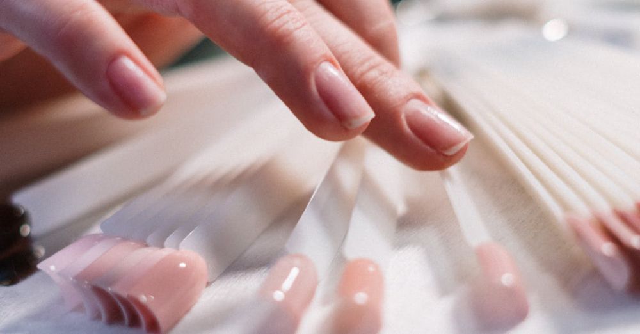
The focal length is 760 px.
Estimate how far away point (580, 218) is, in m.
0.179
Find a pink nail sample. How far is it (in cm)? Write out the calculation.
Location: (499, 288)
Edge pixels: (490, 241), (506, 326)
Apparent size = √((506 - 490)² + (326 - 241)²) = 86 px
True size ≈ 2.0 cm
Depth = focal length × true size / apparent size = 760 × 2.0 / 86 = 17.7 cm
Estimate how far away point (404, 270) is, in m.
0.196
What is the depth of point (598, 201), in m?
0.183
